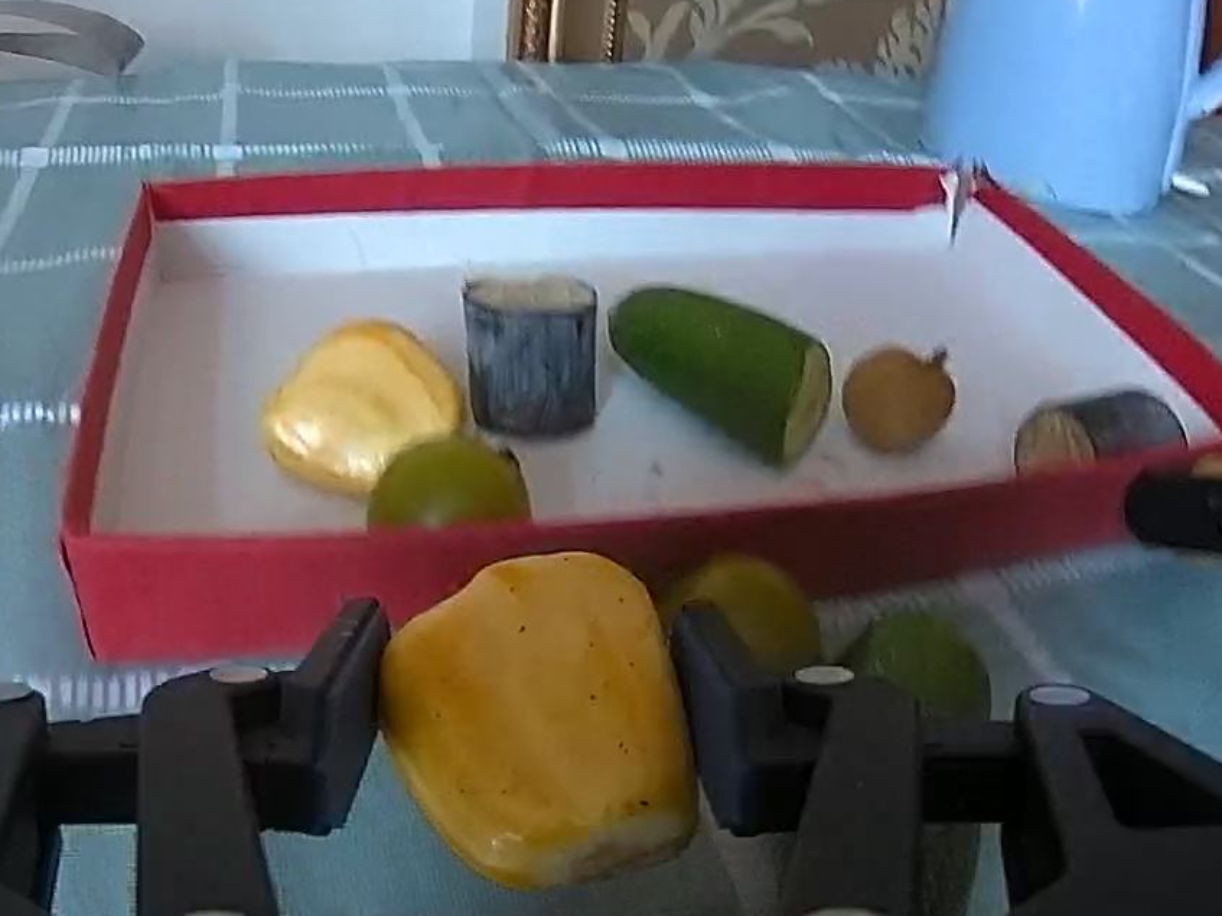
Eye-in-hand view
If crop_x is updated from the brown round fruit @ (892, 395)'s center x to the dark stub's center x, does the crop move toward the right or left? Left.
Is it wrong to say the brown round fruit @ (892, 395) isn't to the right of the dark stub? Yes.
